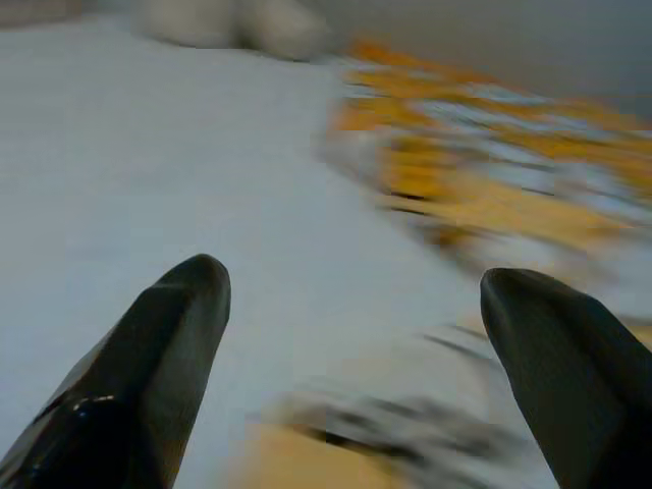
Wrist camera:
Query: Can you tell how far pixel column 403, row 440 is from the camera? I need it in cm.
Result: 23.4 cm
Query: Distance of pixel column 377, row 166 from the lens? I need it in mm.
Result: 505 mm
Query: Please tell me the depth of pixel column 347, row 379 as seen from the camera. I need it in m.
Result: 0.265 m
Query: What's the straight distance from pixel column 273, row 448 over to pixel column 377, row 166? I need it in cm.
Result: 35.5 cm
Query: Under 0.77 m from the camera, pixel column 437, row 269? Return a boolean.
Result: True
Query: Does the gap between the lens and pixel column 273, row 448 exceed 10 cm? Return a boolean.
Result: True
